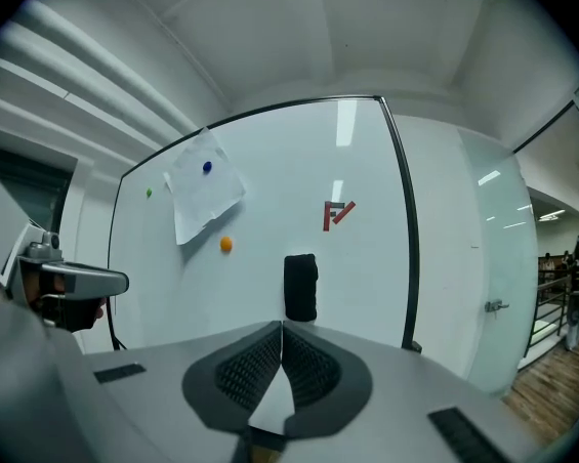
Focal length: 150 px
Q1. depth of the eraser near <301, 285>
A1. Seen from the camera, the eraser near <301, 285> lies at a depth of 0.248 m.

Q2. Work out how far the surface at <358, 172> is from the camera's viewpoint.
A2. The surface at <358, 172> sits 0.289 m from the camera.

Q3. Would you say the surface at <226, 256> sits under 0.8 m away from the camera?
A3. yes

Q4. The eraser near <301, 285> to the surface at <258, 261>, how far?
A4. The segment joining the eraser near <301, 285> and the surface at <258, 261> has a length of 0.103 m.

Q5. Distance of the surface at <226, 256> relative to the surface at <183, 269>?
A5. The direct distance between the surface at <183, 269> and the surface at <226, 256> works out to 0.146 m.

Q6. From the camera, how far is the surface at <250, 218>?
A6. The surface at <250, 218> sits 0.323 m from the camera.

